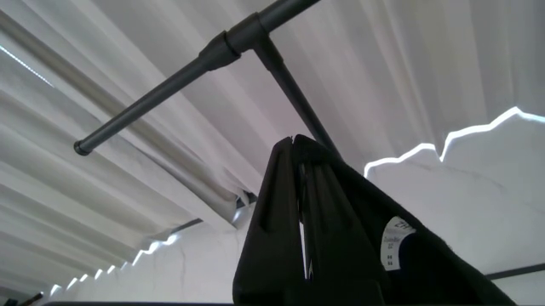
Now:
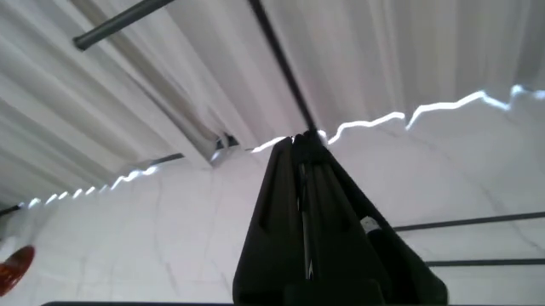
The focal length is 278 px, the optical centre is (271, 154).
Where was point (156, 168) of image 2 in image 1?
[176, 237]
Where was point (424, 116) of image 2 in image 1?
[456, 144]
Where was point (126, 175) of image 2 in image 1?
[146, 248]
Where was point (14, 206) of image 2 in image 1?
[35, 296]
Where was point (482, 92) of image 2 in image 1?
[516, 107]
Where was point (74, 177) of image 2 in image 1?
[93, 258]
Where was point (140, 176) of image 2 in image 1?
[161, 247]
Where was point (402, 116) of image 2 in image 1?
[432, 146]
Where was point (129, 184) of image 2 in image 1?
[150, 257]
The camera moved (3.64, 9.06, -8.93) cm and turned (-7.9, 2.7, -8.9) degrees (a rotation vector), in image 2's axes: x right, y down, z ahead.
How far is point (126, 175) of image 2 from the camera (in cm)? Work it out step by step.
Same point in image 1: (146, 248)
Lens distortion: small
Corrected for the turn = (146, 248) rotated by (7.9, -2.7, 8.9) degrees = (124, 188)
Parallax in y = 188 − 175 = 13 px
Pixels from centre = 188 − 154 = 34 px
Depth = (focal length × move down − pixels from centre × move ahead) ÷ parallax = (278 × 9.06 − 34 × (-8.93)) ÷ 13 = (2518.68 − (-303.62)) ÷ 13 = 2822.3 ÷ 13 = 217.1 cm
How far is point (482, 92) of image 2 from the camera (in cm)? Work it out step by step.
Same point in image 1: (516, 107)
Lens distortion: small
Corrected for the turn = (516, 107) rotated by (7.9, -2.7, 8.9) degrees = (506, 107)
Parallax in x = 506 − 482 = 24 px
Pixels from centre = 506 − 271 = 235 px
Depth = (focal length × move right − pixels from centre × move ahead) ÷ parallax = (278 × 3.64 − 235 × (-8.93)) ÷ 24 = (1011.92 − (-2098.55)) ÷ 24 = 3110.47 ÷ 24 = 129.6 cm
